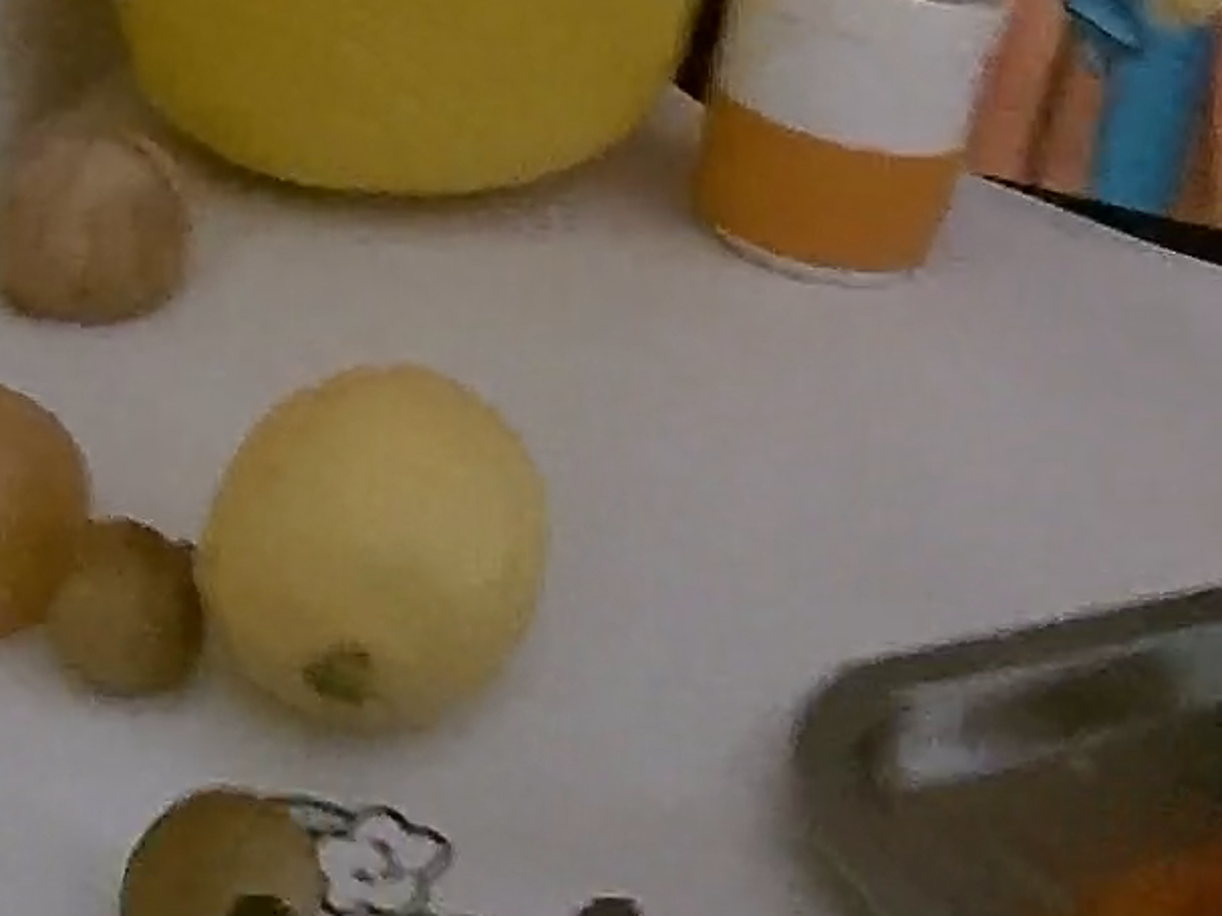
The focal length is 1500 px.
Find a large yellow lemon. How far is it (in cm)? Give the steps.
Position in the image: (369, 568)
Edges: (287, 705), (468, 389)
Size in pixels = √((468 - 287)² + (705 - 389)²) = 364 px
Actual size ≈ 5.8 cm
Depth = focal length · actual size / size in pixels = 1500 · 5.8 / 364 = 23.9 cm
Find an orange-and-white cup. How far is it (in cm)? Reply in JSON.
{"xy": [860, 51], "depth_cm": 38.1}
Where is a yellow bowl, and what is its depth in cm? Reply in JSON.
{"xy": [323, 51], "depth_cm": 36.1}
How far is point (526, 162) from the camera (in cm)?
40.5
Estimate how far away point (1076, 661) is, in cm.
26.8
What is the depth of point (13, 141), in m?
0.42
